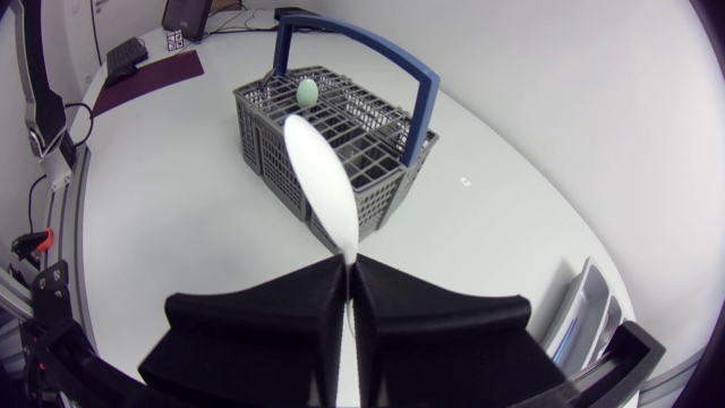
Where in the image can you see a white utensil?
(320, 170)

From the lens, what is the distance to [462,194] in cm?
40.8

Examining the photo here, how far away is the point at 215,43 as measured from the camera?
0.700m

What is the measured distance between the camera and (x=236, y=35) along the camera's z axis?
77.0 centimetres

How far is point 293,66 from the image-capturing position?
24.43 inches

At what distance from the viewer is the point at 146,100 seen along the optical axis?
440 millimetres

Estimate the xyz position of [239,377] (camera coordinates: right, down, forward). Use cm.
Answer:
(-1.8, 2.9, 2.9)

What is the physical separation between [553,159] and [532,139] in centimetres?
7.3

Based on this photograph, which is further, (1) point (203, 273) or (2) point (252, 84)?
(2) point (252, 84)

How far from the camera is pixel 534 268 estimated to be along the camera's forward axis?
33.0cm

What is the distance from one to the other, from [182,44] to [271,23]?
419 millimetres

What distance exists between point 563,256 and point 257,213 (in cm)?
53.4

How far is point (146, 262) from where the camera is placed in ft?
0.768

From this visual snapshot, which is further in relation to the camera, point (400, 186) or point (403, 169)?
point (400, 186)

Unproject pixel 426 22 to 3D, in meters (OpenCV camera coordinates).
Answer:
(0.218, -0.496, 0.617)

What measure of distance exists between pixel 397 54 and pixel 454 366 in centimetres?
21.1

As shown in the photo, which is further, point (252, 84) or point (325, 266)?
point (252, 84)

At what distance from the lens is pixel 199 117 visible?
42.3 cm
